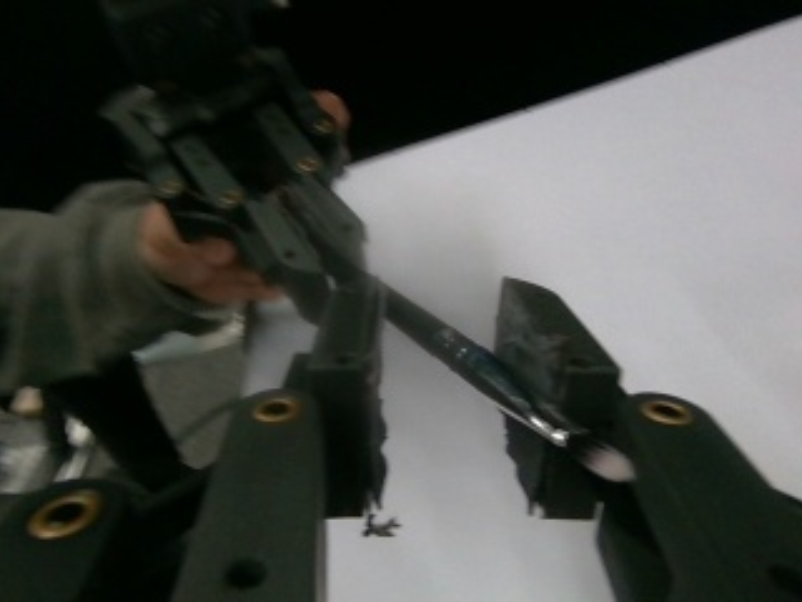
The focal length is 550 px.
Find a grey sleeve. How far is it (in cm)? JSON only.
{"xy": [11, 294], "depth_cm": 30.8}
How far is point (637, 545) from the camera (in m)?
0.061
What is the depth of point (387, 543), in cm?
23.6
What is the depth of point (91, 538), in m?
0.054
